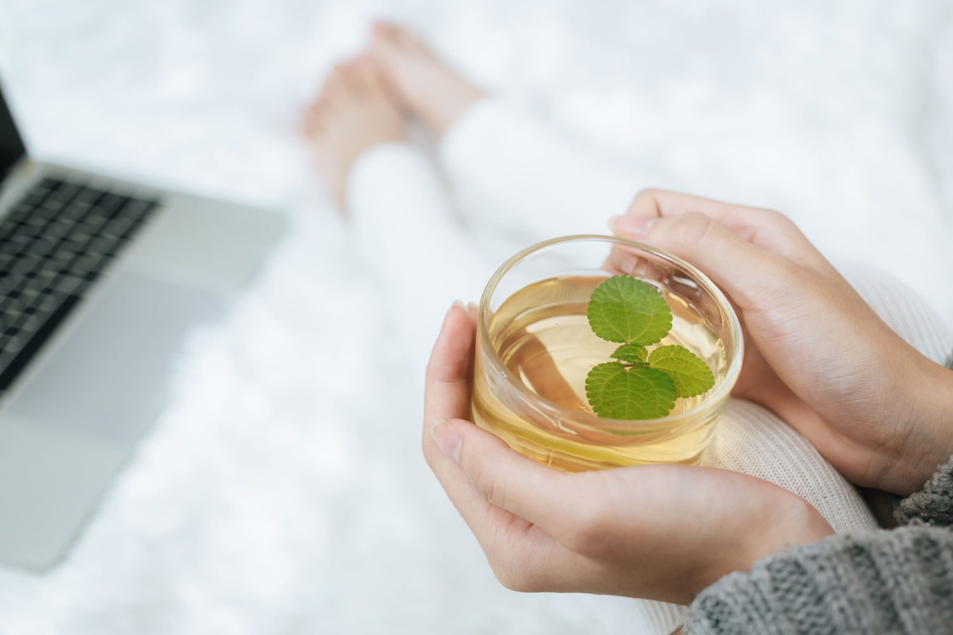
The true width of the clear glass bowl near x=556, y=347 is 88 mm.
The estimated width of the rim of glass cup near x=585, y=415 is 83 mm.
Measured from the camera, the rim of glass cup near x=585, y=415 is 345 mm away.
